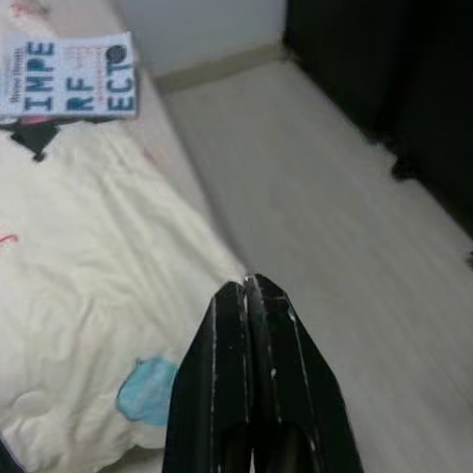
Query: Edge to edge, how wide is the book (centimetres)?
Result: 19.9
